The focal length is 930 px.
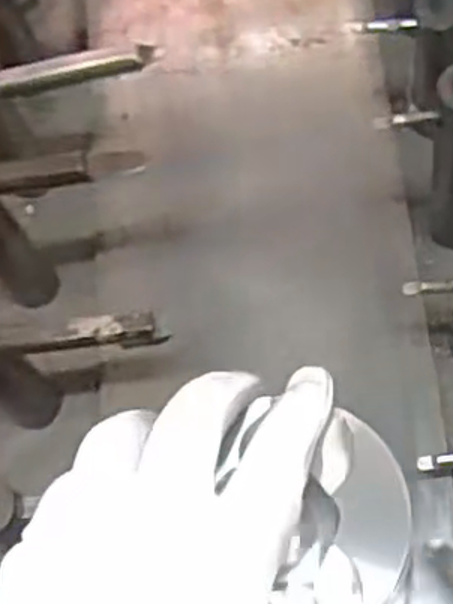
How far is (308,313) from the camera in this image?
41.9cm

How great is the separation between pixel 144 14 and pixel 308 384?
277 millimetres

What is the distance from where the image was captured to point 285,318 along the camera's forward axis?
420 mm

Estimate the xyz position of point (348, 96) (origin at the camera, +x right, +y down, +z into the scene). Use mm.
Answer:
(60, -100, 466)

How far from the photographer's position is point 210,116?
474mm

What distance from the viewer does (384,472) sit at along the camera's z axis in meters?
0.299

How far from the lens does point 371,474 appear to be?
299 mm

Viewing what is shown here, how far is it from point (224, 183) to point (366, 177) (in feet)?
0.225

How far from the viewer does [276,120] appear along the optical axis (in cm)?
46.7

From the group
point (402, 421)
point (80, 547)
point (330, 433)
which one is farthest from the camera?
point (402, 421)

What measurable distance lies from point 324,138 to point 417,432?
154 mm

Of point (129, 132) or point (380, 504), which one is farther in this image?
point (129, 132)

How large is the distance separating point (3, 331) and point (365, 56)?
224 mm

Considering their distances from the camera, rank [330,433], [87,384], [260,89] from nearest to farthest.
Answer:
[330,433], [87,384], [260,89]

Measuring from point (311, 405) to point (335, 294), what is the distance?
125mm

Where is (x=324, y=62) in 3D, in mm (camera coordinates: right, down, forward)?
(50, -118, 478)

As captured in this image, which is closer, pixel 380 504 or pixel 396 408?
pixel 380 504

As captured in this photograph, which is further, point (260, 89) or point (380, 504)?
point (260, 89)

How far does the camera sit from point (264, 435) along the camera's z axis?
295 mm

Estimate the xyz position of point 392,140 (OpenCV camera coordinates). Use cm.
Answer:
(7.9, -7.6, 44.6)

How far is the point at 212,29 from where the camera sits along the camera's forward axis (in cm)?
50.2

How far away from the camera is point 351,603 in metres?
0.282

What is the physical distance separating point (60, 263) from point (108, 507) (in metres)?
0.201
